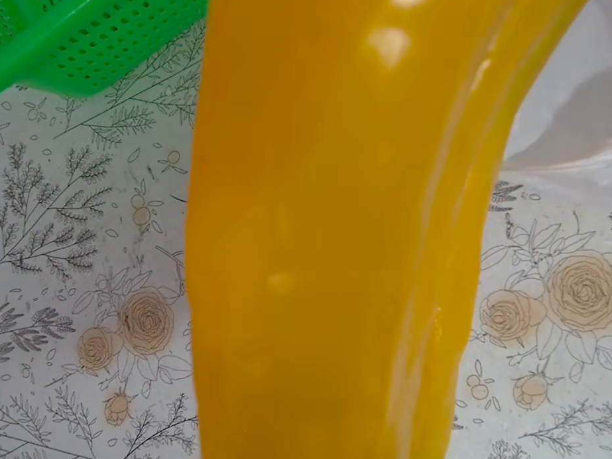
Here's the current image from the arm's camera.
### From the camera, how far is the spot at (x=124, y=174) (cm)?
About 30.5 centimetres.

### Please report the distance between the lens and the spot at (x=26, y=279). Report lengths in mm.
About 315 millimetres.

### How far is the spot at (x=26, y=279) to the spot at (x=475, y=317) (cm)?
About 29.8 centimetres.

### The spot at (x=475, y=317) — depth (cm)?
About 24.5 centimetres.

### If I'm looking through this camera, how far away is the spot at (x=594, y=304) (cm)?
About 23.2 centimetres.

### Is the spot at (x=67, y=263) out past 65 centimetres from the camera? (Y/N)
N.

